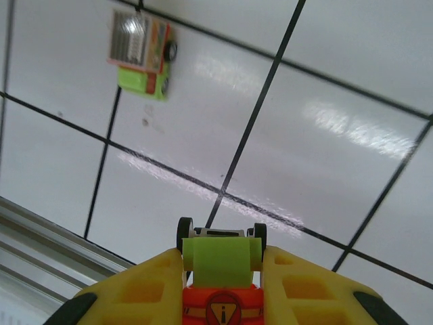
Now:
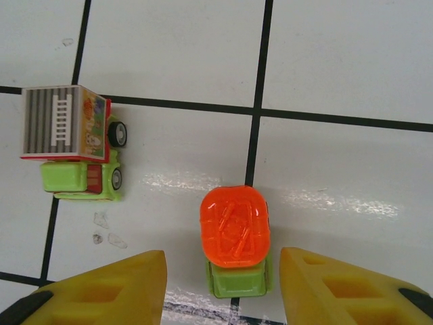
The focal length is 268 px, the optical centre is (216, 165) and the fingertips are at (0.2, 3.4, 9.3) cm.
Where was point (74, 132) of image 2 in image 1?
[143, 52]
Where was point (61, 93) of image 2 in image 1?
[138, 21]
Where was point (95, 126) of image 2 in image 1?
[156, 47]
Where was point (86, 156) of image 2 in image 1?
[149, 69]
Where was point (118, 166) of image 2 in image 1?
[167, 76]
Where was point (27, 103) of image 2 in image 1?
[113, 22]
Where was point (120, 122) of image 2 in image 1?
[173, 42]
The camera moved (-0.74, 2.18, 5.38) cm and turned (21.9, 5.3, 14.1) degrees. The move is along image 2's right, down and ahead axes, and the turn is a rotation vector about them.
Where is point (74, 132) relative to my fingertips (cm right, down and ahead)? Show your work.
Match in image 1: (143, 52)
Lens distortion: small
Without the rotation = (143, 52) rotated by (-21.9, -5.3, -14.1) degrees = (109, 181)
Disparity in y = 181 - 132 = 49 px
Pixels from centre = 181 - 165 = 16 px
Depth = (focal length · move down - pixels from centre · move ahead) / disparity = (268 · 2.18 - 16 · 5.38) / 49 = (584.24 - 86.08) / 49 = 498.16 / 49 = 10.2 cm
Right of the camera = (x - centre x) · depth / focal length = (74 - 216) · 10.2 / 268 = -5.4 cm
Down from the camera = (y - centre y) · depth / focal length = (132 - 165) · 10.2 / 268 = -1.3 cm
From the fingertips = (right, down, depth) - fingertips = (-5.4, -1.3, 10.2) - (0.2, 3.4, 9.3) = (-5.6, -4.7, 0.9) cm
Would closing now pinch that exact spot? no
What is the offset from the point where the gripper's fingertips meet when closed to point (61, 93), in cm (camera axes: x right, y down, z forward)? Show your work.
Match in image 1: (138, 21)
Lens distortion: small
Without the rotation = (138, 21) rotated by (-21.9, -5.3, -14.1) degrees = (101, 155)
Disparity in y = 155 - 93 = 62 px
Pixels from centre = 155 - 165 = -10 px
Depth = (focal length · move down - pixels from centre · move ahead) / disparity = (268 · 2.18 - (-10) · 5.38) / 62 = (584.24 - (-53.8)) / 62 = 638.04 / 62 = 10.3 cm
Right of the camera = (x - centre x) · depth / focal length = (61 - 216) · 10.3 / 268 = -6.0 cm
Down from the camera = (y - centre y) · depth / focal length = (93 - 165) · 10.3 / 268 = -2.8 cm
From the fingertips = (right, down, depth) - fingertips = (-6.0, -2.8, 10.3) - (0.2, 3.4, 9.3) = (-6.2, -6.2, 1.0) cm
Would closing now pinch that exact spot? no
